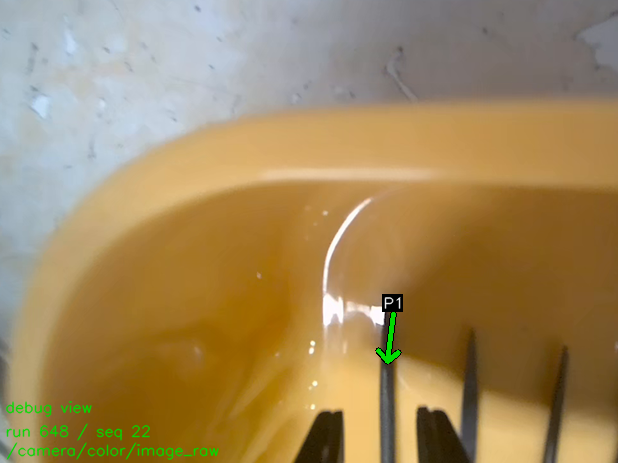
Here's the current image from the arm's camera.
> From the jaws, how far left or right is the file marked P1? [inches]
0.2 inches right
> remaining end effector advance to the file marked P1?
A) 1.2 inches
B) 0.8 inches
B
